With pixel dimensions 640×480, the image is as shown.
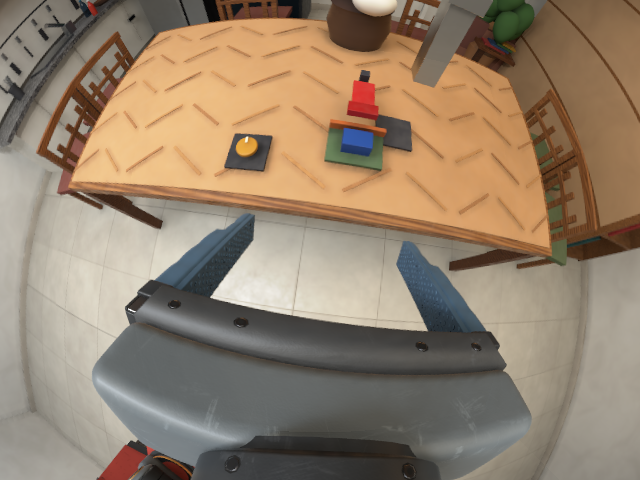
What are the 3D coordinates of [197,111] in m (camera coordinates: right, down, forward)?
(-0.461, -0.484, 0.755)

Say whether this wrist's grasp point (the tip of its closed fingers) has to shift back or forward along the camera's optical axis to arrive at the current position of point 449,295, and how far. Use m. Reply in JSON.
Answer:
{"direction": "back", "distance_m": 0.084}

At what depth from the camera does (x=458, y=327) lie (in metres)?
0.101

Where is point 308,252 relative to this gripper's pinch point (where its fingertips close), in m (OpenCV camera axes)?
(-0.075, 0.074, 1.240)

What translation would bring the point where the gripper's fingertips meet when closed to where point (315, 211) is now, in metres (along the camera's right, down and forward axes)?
(-0.020, -0.083, 0.498)

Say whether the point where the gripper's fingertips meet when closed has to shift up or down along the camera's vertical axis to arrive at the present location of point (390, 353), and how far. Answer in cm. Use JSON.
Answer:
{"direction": "down", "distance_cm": 3.4}

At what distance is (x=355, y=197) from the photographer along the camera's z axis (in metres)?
0.713

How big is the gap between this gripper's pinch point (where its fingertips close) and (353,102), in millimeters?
589

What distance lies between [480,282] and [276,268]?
1404 millimetres

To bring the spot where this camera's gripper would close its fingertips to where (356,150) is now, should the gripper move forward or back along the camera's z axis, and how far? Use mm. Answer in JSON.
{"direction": "forward", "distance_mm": 486}

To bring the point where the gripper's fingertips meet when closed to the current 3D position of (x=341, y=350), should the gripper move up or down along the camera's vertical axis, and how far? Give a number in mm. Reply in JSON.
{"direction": "down", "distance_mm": 32}

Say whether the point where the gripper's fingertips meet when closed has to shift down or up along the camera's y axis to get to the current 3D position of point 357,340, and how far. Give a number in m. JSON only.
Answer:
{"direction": "down", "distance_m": 0.031}

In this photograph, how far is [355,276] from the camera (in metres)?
1.434

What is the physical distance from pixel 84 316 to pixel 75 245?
0.609m

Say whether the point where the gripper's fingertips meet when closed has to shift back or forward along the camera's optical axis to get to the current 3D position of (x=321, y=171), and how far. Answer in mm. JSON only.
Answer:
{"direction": "forward", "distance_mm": 516}

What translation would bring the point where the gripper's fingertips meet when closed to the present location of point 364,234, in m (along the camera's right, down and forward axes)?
(0.267, -0.034, 1.280)

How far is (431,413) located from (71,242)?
2548 mm

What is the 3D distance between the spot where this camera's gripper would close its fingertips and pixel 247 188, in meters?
0.563

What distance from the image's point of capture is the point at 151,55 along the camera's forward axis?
0.836 meters

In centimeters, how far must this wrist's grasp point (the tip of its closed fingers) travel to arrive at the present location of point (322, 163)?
57.3
